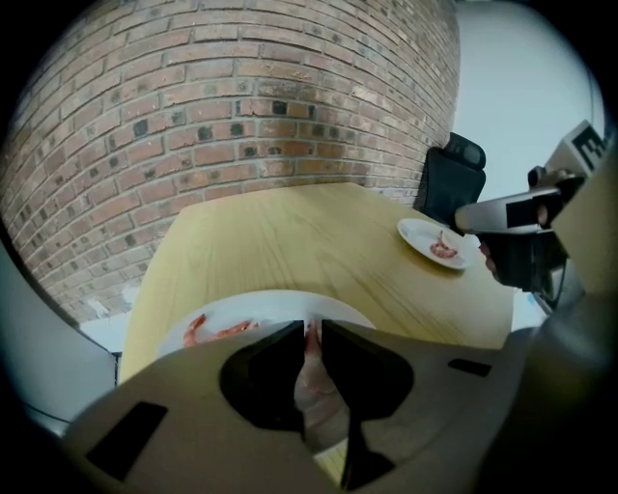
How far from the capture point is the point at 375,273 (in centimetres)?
17.1

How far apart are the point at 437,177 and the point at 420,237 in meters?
0.884

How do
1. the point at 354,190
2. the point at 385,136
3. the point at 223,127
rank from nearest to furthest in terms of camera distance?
the point at 223,127 → the point at 354,190 → the point at 385,136

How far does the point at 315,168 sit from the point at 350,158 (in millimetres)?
160

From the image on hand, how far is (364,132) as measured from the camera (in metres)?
0.460

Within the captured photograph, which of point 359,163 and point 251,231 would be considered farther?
point 359,163

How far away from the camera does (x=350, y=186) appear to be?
1.642 ft

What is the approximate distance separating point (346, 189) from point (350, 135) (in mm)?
222

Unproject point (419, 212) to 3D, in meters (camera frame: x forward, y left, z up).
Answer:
(0.349, -0.309, 0.102)

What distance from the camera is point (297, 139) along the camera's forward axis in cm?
38.8

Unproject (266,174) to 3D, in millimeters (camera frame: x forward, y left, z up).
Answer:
(413, 138, 233)

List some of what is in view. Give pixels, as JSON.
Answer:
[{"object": "pale shrimp", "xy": [311, 374]}, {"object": "red shrimp", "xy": [221, 334]}]

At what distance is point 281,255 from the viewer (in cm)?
19.2

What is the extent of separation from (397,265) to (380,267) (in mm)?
27

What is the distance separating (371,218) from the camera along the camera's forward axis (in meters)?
0.293

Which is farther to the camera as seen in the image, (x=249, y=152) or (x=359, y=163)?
(x=359, y=163)

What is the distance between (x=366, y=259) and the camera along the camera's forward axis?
0.628 feet

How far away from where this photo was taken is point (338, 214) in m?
0.299
